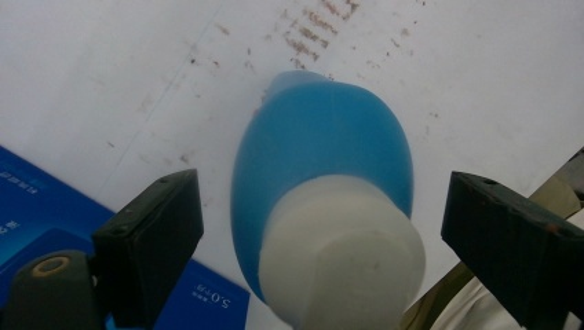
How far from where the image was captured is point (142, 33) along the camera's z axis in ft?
0.698

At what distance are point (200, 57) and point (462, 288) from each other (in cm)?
41.3

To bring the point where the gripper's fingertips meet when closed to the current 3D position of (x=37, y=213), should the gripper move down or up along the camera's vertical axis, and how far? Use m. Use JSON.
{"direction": "down", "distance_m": 0.027}

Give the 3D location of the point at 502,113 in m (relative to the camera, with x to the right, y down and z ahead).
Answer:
(0.173, -0.043, 0.242)

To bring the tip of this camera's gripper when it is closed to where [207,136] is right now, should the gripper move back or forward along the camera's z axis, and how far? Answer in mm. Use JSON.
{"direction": "forward", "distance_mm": 125}

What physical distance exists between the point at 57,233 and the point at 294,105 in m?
0.210

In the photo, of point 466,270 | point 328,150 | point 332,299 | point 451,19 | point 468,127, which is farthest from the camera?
point 466,270

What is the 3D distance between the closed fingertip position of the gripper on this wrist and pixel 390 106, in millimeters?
151

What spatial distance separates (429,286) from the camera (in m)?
0.288

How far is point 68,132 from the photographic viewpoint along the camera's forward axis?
23.2cm

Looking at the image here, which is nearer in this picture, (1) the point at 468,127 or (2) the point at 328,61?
(2) the point at 328,61

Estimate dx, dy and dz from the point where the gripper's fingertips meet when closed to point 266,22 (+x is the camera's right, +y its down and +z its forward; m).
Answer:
(-0.028, -0.110, 0.102)

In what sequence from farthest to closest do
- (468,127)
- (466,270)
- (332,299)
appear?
(466,270) > (468,127) > (332,299)

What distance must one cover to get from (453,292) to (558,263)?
39.3 centimetres

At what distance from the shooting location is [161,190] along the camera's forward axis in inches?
3.33

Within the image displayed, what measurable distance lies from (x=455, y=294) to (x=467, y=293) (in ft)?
0.053

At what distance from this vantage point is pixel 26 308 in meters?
0.050

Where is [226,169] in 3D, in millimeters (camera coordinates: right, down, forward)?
(-53, 4, 246)

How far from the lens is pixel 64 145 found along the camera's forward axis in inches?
9.22

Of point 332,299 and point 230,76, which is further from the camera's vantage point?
point 230,76

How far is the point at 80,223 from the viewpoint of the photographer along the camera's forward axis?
0.723 feet

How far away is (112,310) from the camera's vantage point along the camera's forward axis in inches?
2.59

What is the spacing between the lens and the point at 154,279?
71 mm

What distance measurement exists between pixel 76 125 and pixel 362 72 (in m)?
0.226

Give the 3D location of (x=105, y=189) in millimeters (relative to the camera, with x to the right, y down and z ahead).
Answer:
(-154, 20, 246)

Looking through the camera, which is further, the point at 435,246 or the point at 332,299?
the point at 435,246

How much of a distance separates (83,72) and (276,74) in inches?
5.62
